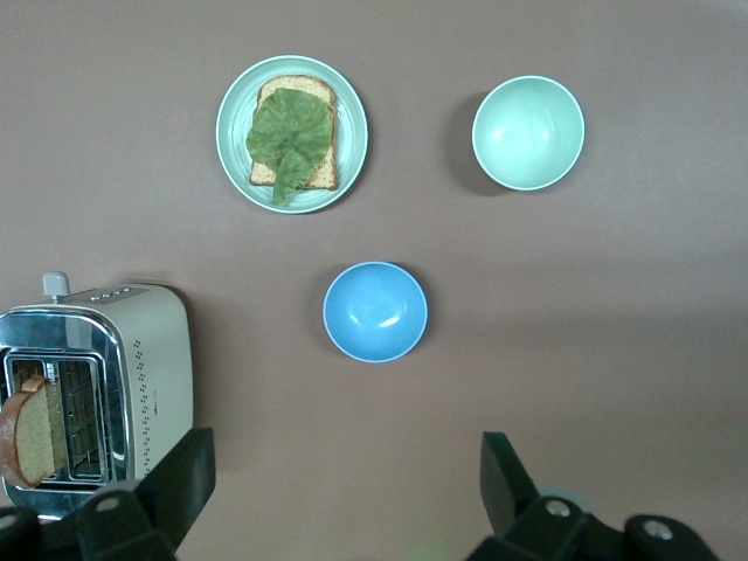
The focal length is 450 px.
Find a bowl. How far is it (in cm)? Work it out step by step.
Location: (528, 125)
Endpoints: (528, 76), (528, 189)
Size in pixels = 189 − 76 = 113 px
Real size ≈ 13.5 cm
Depth = focal length × real size ÷ size in pixels = 450 × 13.5 ÷ 113 = 53.8 cm
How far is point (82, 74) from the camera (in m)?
0.61
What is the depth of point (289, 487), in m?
0.69
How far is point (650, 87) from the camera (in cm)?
58.3
